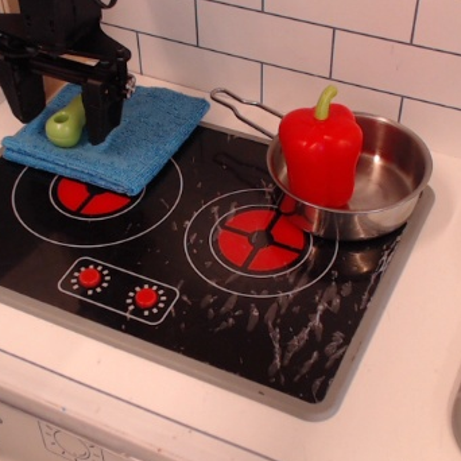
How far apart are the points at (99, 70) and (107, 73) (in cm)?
0.5
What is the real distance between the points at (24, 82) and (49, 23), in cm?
6.4
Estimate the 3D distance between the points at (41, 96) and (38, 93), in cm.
0.4
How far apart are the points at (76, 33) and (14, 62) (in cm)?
4.8
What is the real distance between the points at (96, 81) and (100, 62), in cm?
1.5
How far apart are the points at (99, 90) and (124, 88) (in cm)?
1.5
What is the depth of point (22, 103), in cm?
53.5
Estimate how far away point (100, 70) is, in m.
0.495
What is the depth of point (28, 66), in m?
0.518
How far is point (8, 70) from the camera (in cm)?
51.4
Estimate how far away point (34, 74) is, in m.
0.538
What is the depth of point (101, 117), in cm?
51.0
